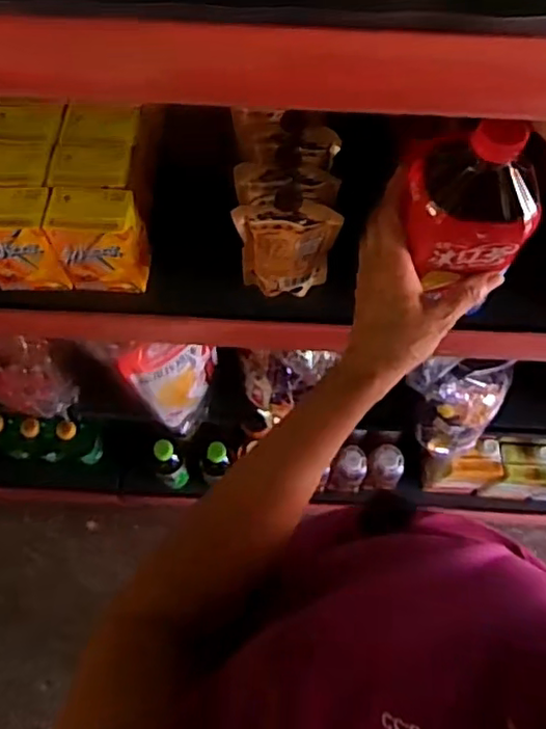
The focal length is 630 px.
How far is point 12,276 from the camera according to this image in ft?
1.813

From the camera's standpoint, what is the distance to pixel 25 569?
1610 millimetres

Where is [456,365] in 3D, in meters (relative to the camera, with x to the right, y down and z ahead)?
(0.217, -0.013, 0.766)

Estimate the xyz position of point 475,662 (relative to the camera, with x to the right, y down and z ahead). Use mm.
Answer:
(89, 121, 319)

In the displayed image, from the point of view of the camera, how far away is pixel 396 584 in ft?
1.206

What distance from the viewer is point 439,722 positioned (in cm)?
29.0

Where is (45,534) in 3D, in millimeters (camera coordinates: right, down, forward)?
(-532, 356, 1605)

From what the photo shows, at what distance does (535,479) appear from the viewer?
1188 mm

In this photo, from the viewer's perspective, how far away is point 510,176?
408 millimetres

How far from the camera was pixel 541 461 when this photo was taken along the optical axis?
1183 mm

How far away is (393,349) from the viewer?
467mm

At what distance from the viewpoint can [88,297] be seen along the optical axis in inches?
27.73

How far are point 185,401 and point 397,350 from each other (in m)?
0.461
